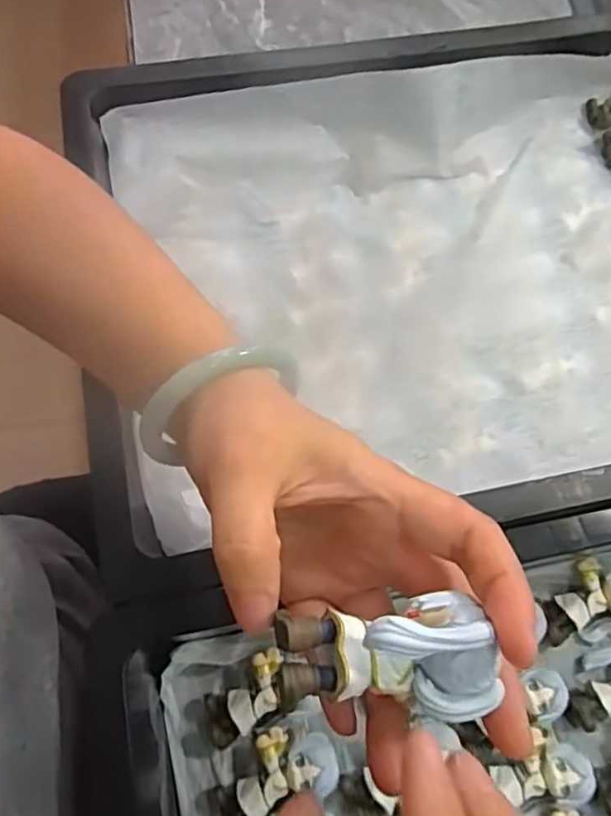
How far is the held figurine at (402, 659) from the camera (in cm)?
17.1
